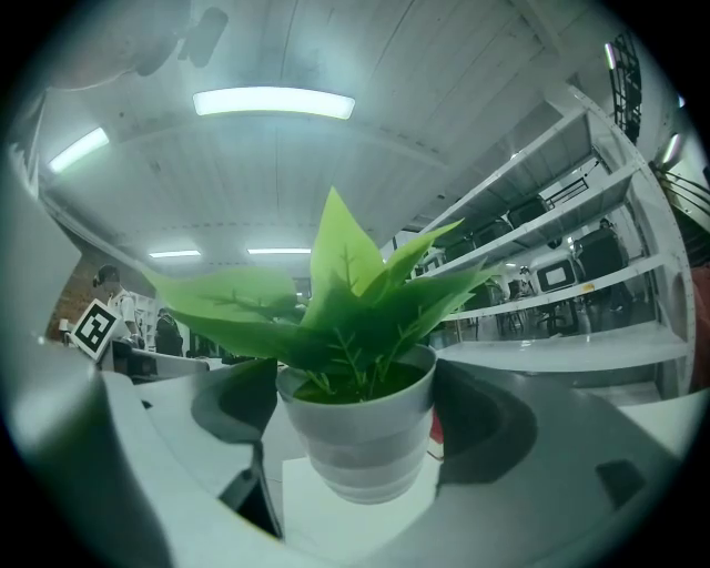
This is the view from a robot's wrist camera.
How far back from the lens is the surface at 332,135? about 1.37 m
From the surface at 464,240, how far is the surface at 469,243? about 0.06 m
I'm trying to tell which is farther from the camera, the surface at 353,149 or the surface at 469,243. the surface at 353,149
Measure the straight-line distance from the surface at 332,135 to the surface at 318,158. about 0.32 m
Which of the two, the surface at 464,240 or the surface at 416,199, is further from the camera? the surface at 416,199
